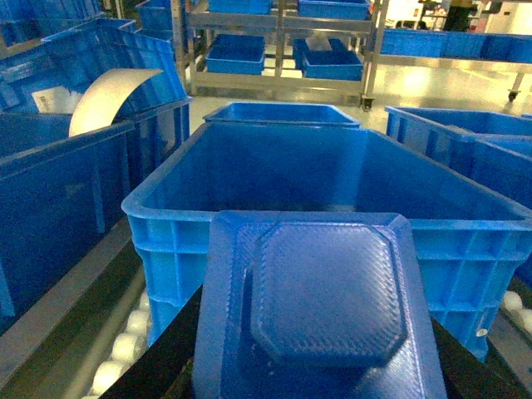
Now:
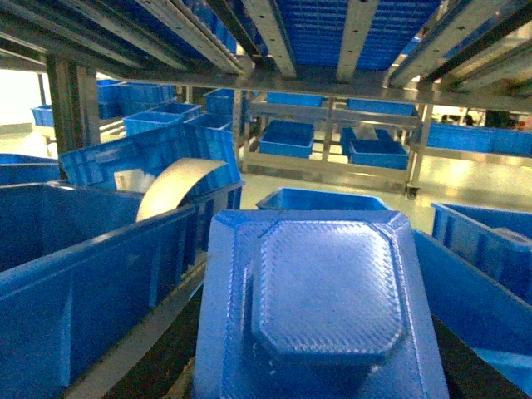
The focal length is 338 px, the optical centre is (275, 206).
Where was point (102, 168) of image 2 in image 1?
[15, 88]
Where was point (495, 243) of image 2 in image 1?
[445, 137]
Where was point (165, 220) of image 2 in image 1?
[98, 137]
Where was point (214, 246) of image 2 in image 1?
on the gripper
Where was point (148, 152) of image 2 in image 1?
[68, 64]
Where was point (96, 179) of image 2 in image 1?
[11, 103]
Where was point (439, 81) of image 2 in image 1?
out of view
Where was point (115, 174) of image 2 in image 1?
[34, 94]
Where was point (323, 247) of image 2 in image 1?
moved
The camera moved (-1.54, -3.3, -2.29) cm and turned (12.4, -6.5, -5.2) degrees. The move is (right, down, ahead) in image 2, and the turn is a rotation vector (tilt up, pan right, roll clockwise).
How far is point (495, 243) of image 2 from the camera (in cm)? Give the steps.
In image 1: (445, 137)
Lens distortion: small
With the camera's turn undone = (445, 137) rotated by (-12.4, 6.5, 5.2) degrees = (496, 227)
Parallax in y = 227 - 243 = -16 px
Pixels from centre = 227 - 206 = 21 px
Depth = (focal length * move down - pixels from centre * move ahead) / parallax = (338 * (-3.3) - 21 * (-2.29)) / (-16) = (-1115.4 - (-48.09)) / (-16) = -1067.31 / (-16) = 66.7 cm
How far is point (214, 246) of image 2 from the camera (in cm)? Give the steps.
In image 1: it moves with the camera, so can't triangulate
Depth ≈ 6.7 cm
